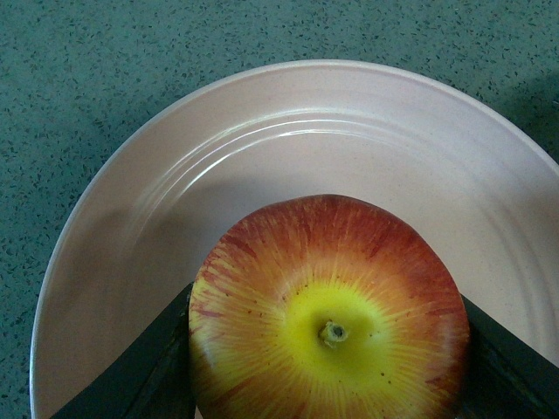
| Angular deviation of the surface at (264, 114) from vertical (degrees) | 47° |
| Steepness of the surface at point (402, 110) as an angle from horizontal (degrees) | 46° |
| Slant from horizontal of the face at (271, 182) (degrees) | 8° |
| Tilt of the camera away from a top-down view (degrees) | 20° |
